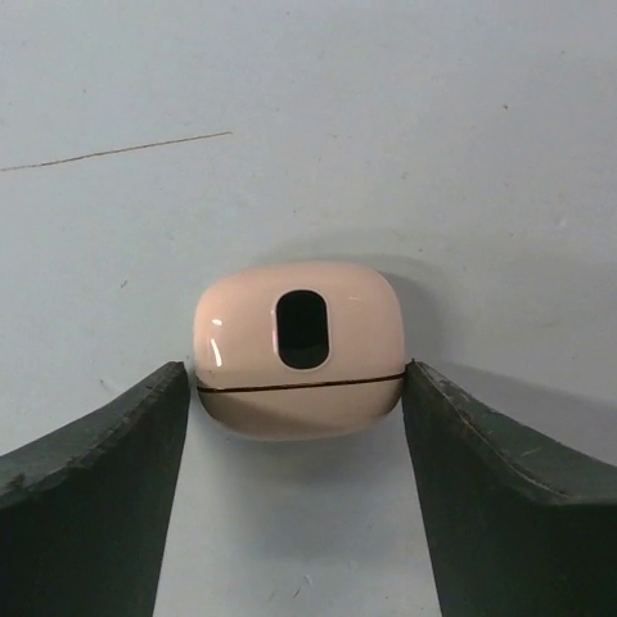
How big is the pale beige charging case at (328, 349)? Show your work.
Real size ≈ 5.1 cm
Opposite edges: (196, 357), (404, 345)
Size in pixels = sqrt((404 - 196)^2 + (357 - 345)^2) = 208 px
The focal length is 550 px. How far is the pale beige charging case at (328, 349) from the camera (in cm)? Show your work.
Distance from the camera = focal length * real size / size in pixels = 550 * 5.1 / 208 = 13.5 cm
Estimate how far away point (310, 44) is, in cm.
15.4
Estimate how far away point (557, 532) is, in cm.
6.1
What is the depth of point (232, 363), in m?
0.132
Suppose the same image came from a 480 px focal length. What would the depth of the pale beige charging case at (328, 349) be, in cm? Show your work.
Distance from the camera = focal length * real size / size in pixels = 480 * 5.1 / 208 = 11.8 cm
